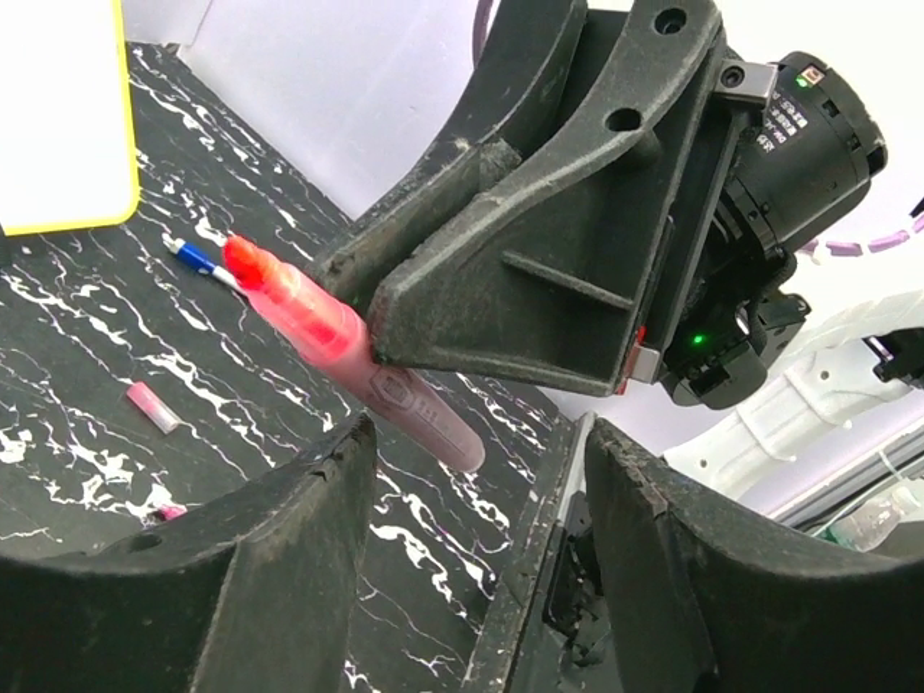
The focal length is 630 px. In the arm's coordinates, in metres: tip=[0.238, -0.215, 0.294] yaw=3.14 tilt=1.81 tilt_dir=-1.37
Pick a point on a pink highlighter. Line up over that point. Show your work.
Pink highlighter: pixel (318, 324)
Where the gripper would land: (478, 426)
Error right in the image ≈ -0.049 m
Error up in the image ≈ -0.038 m (as if seen from straight overhead; perspective puts the point's pixel above the landing spot)
Image right, in the arm's axes = (cos(yaw), sin(yaw)) = (cos(3.14), sin(3.14)) = (-1.000, 0.002)
Image up, in the arm's axes = (-sin(yaw), cos(yaw)) = (-0.002, -1.000)
Move = error right · image right + error up · image up = -0.049 · (-1.000, 0.002) + (-0.038) · (-0.002, -1.000) = (0.049, 0.038) m
New position = tip + move = (0.238, -0.215) + (0.049, 0.038) = (0.287, -0.177) m
Length of the move = √(0.049² + 0.038²) = 0.062 m
Lined up already (within 0.02 m)? 0.062 ≥ 0.02, so no
